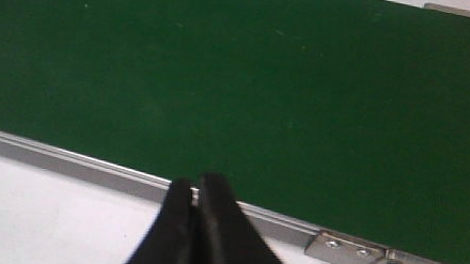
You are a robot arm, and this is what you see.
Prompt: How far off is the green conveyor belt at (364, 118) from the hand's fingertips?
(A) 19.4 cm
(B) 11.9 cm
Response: (A)

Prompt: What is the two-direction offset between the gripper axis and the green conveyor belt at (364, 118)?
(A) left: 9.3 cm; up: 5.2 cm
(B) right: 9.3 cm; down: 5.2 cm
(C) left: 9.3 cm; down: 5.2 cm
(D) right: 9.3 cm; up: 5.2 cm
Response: (B)

